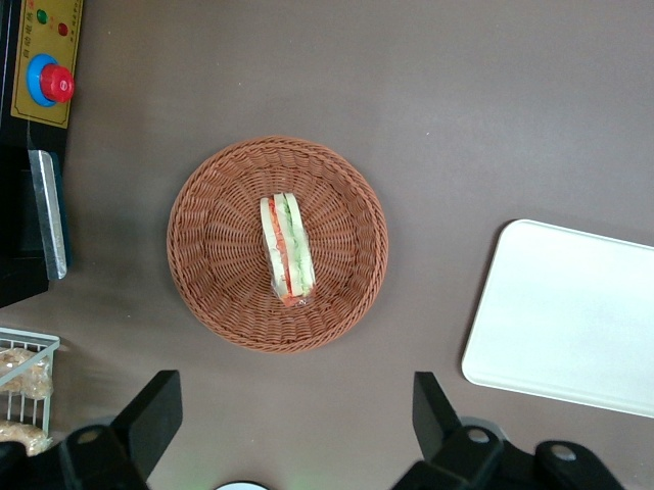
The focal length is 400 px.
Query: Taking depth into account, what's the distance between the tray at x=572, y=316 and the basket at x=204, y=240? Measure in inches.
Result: 22.2 in.
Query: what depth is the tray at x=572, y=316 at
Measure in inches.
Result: 23.8 in.
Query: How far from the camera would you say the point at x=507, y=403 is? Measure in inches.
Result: 24.9 in.
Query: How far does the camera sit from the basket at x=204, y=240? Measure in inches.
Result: 22.2 in.
